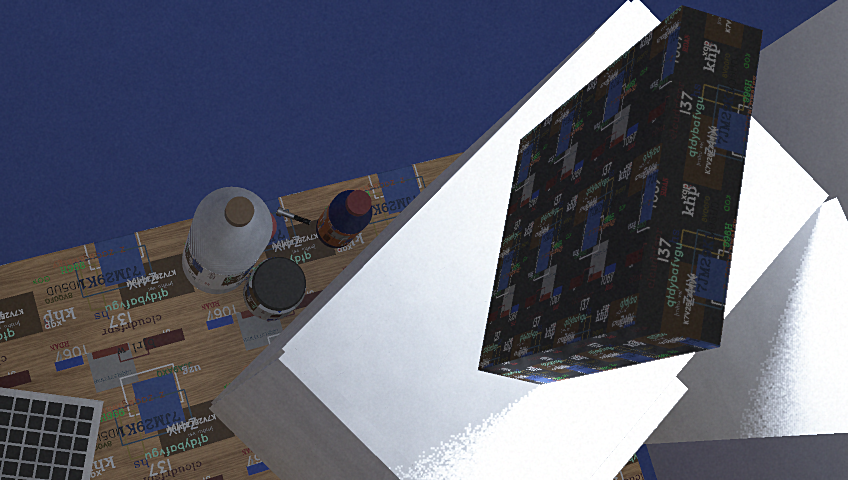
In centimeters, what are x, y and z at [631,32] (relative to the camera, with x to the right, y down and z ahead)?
(17.1, -17.1, 98.4)

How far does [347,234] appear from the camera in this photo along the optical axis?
150.0cm

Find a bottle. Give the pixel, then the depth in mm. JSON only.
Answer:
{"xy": [226, 239], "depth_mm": 1289}

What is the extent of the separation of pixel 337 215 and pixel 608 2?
1198 millimetres

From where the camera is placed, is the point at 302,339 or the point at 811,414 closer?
the point at 302,339

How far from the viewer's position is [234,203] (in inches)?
49.38

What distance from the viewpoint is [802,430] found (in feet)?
3.793

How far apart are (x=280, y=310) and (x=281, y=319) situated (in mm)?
87

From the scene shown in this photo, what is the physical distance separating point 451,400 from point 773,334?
1.330ft

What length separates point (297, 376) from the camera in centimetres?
86.3

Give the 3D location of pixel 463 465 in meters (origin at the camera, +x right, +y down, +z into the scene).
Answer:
(0.029, 0.167, 0.881)

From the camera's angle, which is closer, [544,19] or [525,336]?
[525,336]

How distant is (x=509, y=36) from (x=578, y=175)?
1.659m

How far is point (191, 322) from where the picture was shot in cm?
152.7

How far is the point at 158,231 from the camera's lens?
1539 mm

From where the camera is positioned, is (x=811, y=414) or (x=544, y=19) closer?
(x=811, y=414)

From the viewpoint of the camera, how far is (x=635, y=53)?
2.386 ft

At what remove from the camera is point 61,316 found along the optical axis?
1.489 meters
